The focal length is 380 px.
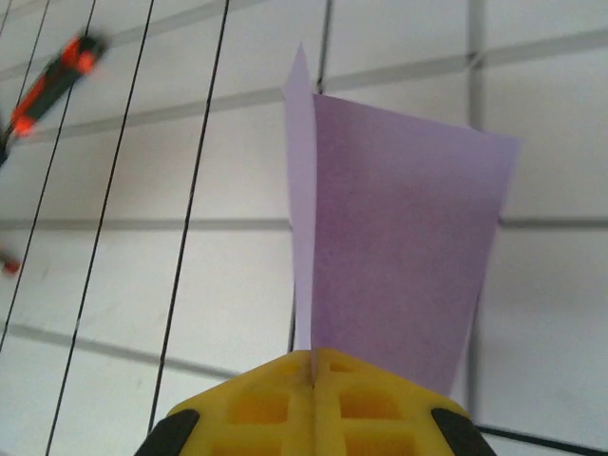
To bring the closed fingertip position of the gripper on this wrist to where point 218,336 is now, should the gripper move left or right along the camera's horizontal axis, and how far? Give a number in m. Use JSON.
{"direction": "left", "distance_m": 0.058}

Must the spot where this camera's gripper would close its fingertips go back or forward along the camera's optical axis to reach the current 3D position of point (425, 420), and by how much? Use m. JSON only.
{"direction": "back", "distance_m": 0.034}

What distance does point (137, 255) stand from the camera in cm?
30.0

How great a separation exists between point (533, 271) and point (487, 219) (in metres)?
0.033

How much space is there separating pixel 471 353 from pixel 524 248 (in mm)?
59

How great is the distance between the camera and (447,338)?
190mm

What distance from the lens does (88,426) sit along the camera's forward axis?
0.914 feet

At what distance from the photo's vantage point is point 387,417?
71mm

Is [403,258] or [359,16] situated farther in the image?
[359,16]

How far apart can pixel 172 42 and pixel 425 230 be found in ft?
0.970

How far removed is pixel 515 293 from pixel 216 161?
217 millimetres

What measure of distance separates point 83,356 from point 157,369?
0.081 metres

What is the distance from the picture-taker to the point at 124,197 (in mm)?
323

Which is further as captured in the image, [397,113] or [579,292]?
[397,113]

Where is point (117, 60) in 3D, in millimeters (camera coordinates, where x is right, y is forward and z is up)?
(-190, 379, 175)

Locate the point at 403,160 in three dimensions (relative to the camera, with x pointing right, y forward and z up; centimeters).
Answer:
(5.7, 21.5, 4.1)

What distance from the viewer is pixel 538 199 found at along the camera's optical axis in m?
0.190

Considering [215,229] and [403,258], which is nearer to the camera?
[403,258]

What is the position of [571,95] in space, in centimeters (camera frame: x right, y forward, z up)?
(14.0, 19.5, 7.2)

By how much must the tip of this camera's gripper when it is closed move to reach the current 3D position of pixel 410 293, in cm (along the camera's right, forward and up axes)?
(5.4, 10.2, 0.3)

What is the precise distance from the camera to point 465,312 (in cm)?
19.1

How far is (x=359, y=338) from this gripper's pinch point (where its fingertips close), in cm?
10.1

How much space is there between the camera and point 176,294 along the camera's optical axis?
27.4 cm

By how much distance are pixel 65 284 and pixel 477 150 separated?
0.343 meters

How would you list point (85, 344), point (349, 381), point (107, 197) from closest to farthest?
point (349, 381), point (85, 344), point (107, 197)

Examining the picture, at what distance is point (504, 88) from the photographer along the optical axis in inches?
8.25

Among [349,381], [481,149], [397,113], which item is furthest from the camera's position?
[397,113]
